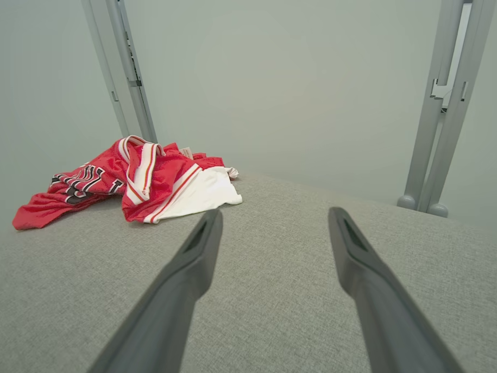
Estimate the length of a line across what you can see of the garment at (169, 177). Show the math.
Actual size ≈ 28.7 cm
Opposite edges: (51, 184), (236, 174)
Apparent size = √((236 - 51)² + (184 - 174)²) = 185 px
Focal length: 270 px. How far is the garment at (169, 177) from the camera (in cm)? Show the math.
Depth = focal length × actual size / apparent size = 270 × 28.7 / 185 = 41.9 cm
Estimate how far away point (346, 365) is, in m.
0.183
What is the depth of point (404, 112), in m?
0.576
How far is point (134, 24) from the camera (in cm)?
93.2
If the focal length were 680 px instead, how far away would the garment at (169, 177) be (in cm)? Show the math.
Depth = focal length × actual size / apparent size = 680 × 28.7 / 185 = 105.5 cm
